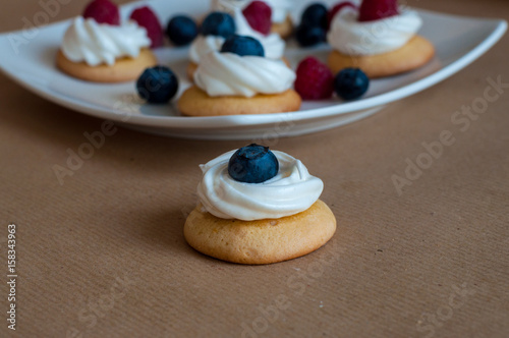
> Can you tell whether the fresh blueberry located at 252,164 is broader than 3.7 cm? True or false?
false
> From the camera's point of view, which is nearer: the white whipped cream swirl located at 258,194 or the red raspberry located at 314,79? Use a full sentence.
When the white whipped cream swirl located at 258,194 and the red raspberry located at 314,79 are compared by distance to the camera, the closer is the white whipped cream swirl.
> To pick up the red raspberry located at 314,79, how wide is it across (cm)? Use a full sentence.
Width-wise, the red raspberry located at 314,79 comes in at 1.7 cm.
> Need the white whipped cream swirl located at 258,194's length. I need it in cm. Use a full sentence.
Judging from the image, the white whipped cream swirl located at 258,194 is about 3.9 cm long.
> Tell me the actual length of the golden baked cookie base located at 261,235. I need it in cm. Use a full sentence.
A ruler laid along the golden baked cookie base located at 261,235 would read about 4.7 cm.
